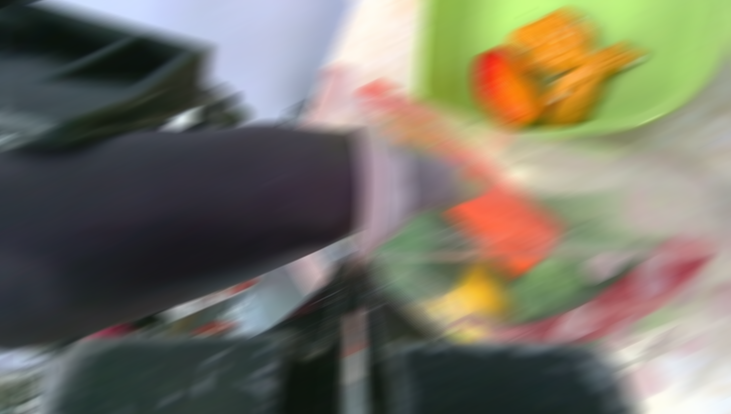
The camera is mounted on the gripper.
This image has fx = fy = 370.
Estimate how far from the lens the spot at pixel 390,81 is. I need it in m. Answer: 0.59 m.
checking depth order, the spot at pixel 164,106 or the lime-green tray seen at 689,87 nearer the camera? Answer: The spot at pixel 164,106, by the look of it.
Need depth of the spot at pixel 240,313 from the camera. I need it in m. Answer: Looks like 0.95 m.
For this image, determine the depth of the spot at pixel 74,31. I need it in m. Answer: The camera is 0.13 m from the spot at pixel 74,31.
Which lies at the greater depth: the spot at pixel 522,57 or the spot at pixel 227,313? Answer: the spot at pixel 227,313
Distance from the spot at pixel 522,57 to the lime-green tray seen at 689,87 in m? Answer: About 0.19 m, straight-line.
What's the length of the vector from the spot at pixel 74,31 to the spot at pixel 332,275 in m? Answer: That's roughly 0.12 m.
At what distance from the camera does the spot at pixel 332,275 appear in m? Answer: It's 0.12 m away.
